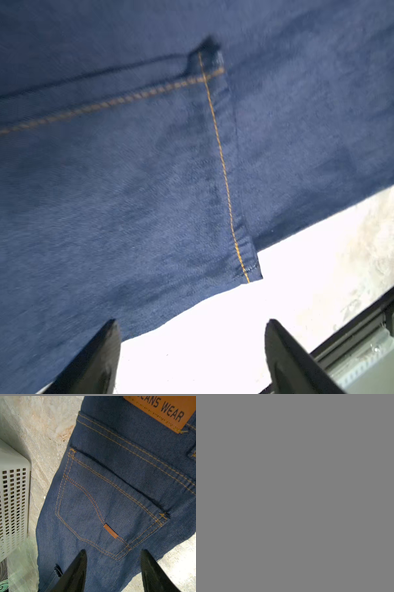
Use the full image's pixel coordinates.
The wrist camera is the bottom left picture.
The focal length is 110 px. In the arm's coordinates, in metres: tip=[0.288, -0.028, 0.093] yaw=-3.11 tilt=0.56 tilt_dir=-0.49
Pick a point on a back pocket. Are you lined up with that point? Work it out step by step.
Back pocket: at (96, 511)
Where the gripper would land: (135, 521)
Gap right in the image ≈ -0.068 m
Gap up in the image ≈ 0.003 m
Image right, in the arm's axes = (cos(yaw), sin(yaw)) = (cos(-3.11), sin(-3.11)) = (-1.000, -0.032)
Image up, in the arm's axes = (-sin(yaw), cos(yaw)) = (0.032, -1.000)
Move = gap right × image right + gap up × image up = -0.068 × (-1.000, -0.032) + 0.003 × (0.032, -1.000) = (0.068, -0.001) m
Target = tip + move = (0.288, -0.028) + (0.068, -0.001) = (0.356, -0.029) m
Distance to move = √(0.068² + (-0.001)²) = 0.068 m
Lined up (within 0.02 m)? 0.068 ≥ 0.02, so no
